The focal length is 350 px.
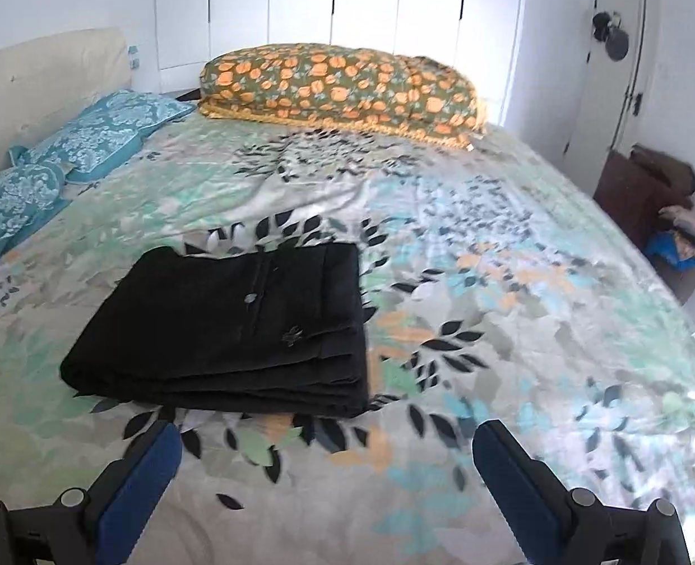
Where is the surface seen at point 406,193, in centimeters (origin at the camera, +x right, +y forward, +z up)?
(11.9, 67.0, 17.9)

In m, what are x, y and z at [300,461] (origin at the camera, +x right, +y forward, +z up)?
(-0.037, 0.251, -0.144)

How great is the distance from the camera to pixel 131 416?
262mm

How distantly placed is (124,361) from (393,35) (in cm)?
227.4

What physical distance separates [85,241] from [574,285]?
0.86 m

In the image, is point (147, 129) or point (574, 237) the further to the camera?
point (147, 129)

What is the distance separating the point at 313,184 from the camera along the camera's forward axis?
68.1 cm

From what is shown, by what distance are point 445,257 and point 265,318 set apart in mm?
303

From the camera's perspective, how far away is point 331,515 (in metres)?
0.21

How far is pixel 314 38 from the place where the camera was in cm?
177.6

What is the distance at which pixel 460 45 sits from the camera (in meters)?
1.76

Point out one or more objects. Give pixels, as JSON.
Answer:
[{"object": "white wardrobe", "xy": [336, 0]}]

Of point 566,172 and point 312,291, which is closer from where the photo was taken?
point 312,291

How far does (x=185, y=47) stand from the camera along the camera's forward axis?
1.72 meters

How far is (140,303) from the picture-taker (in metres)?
0.34

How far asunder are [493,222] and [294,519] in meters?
0.59

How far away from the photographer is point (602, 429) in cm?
28.1
